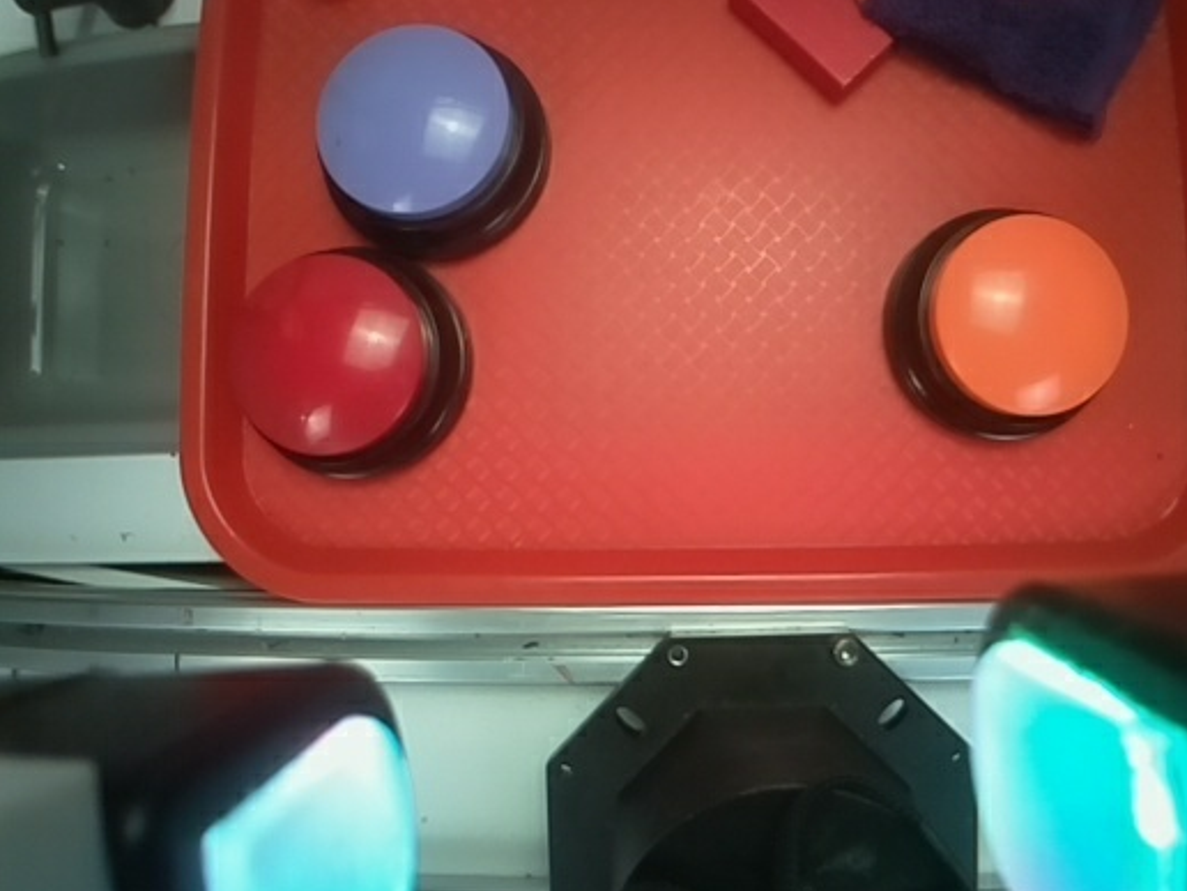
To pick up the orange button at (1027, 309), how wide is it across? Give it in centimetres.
7.2 cm
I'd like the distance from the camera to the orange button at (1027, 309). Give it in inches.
10.3 in
